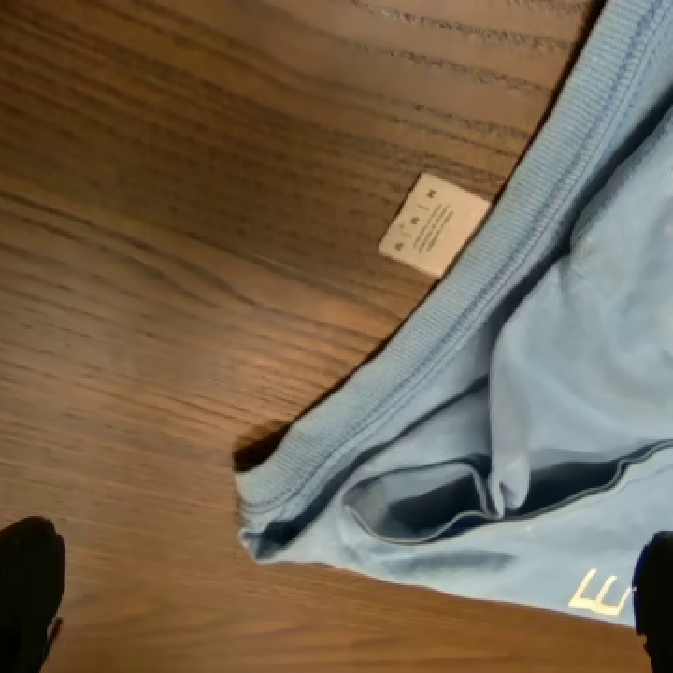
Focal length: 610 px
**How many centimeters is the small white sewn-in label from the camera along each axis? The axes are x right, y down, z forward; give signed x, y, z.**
(2.6, -3.6, 17.2)

